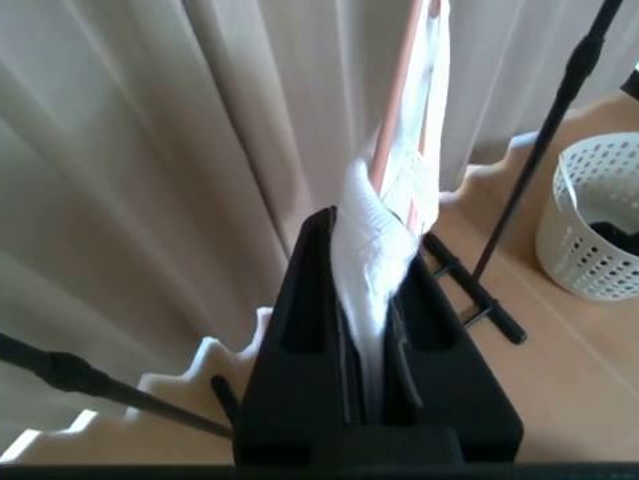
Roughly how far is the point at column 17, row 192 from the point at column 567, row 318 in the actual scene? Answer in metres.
Best guess: 1.239 metres.
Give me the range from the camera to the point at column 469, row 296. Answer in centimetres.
Around 118.8 centimetres.
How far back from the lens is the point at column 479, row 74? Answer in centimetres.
The camera is 88.4 centimetres from the point at column 479, row 74.
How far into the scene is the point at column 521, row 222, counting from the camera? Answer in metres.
The camera is 1.316 metres from the point at column 521, row 222.
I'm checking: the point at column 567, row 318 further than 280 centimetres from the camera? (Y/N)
N
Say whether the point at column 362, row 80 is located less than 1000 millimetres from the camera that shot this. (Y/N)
Y
